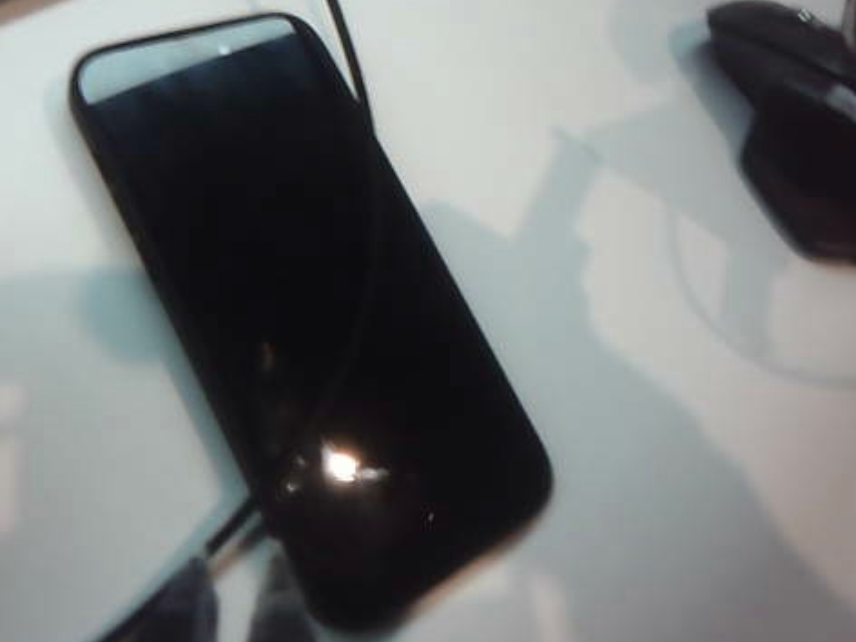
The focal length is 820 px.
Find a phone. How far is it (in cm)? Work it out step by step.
Position in the image: (387, 447)
Edge pixels: (168, 34), (451, 574)
Size in the image = √((451 - 168)² + (574 - 34)²) = 610 px
Real size ≈ 16.8 cm
Depth = focal length × real size / size in the image = 820 × 16.8 / 610 = 22.6 cm
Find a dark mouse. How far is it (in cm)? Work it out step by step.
Position in the image: (815, 147)
Edge pixels: (786, 7), (848, 259)
Size in the image = √((848 - 786)² + (259 - 7)²) = 260 px
Real size ≈ 10.1 cm
Depth = focal length × real size / size in the image = 820 × 10.1 / 260 = 31.9 cm
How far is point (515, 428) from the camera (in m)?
0.231
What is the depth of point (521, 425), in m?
0.232
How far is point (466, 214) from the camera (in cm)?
26.6
